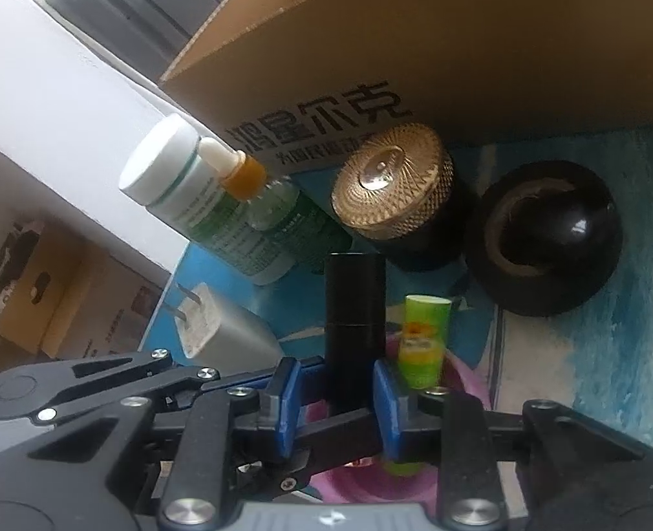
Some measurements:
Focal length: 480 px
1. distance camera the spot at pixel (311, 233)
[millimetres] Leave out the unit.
260
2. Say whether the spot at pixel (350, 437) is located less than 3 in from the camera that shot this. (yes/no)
No
